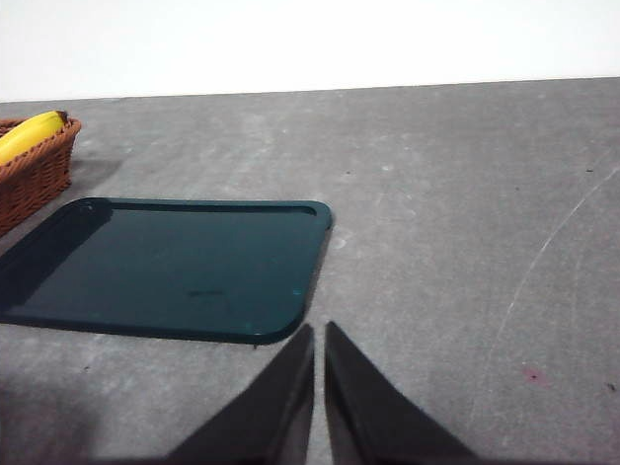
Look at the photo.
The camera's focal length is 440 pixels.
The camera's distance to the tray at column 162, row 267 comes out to 351 millimeters.
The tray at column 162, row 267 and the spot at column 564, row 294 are 287 millimeters apart.
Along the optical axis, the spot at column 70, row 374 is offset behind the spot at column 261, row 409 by 195 millimeters.
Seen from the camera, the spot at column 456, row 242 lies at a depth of 344 millimeters.
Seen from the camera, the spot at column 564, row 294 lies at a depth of 287 millimeters.
